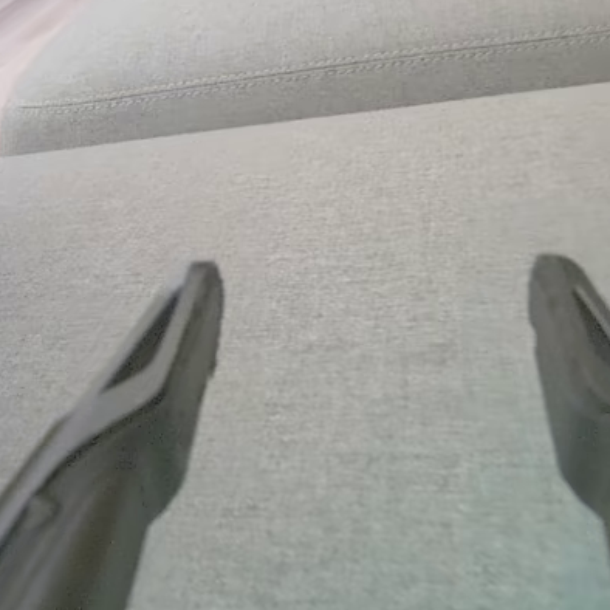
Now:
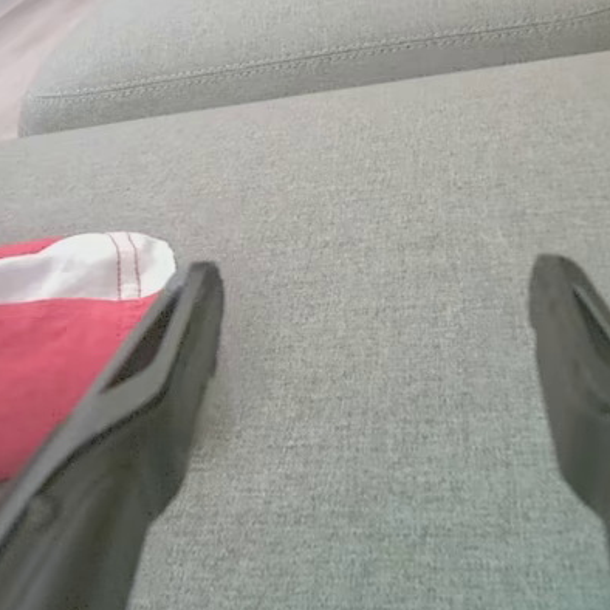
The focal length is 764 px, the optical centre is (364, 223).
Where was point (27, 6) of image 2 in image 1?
out of view
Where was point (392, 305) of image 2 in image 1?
[388, 451]
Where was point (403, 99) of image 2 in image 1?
[413, 138]
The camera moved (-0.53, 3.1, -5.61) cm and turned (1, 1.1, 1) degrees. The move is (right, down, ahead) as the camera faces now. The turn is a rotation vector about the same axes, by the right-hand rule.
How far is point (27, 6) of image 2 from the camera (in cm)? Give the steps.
Match in image 1: out of view, so can't triangulate
Depth ≈ 238.2 cm
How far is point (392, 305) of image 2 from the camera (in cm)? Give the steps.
Match in image 1: (388, 451)
Lens distortion: small
Without the rotation = (388, 451) rotated by (-1, -1.1, -1) degrees = (378, 465)
Disparity in y = 465 - 305 = 160 px
Pixels from centre = 465 - 223 = 242 px
Depth = (focal length * move down - pixels from centre * move ahead) / disparity = (764 * 3.1 - 242 * (-5.61)) / 160 = (2368.4 - (-1357.62)) / 160 = 3726.02 / 160 = 23.3 cm
